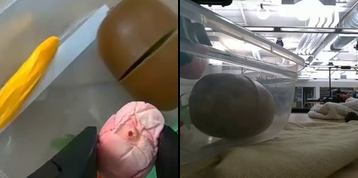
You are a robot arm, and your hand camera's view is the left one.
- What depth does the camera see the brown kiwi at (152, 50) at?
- 5.3 inches
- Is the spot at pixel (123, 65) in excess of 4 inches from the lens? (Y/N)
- Y
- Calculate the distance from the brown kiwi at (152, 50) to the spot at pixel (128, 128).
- 2.2 inches
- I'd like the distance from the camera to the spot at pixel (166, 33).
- 5.3 inches
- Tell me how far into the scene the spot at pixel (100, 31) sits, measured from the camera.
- 5.9 inches
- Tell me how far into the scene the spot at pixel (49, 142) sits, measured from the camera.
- 6.3 inches
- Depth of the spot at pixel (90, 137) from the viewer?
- 3.7 inches
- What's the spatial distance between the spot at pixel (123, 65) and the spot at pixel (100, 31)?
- 0.9 inches
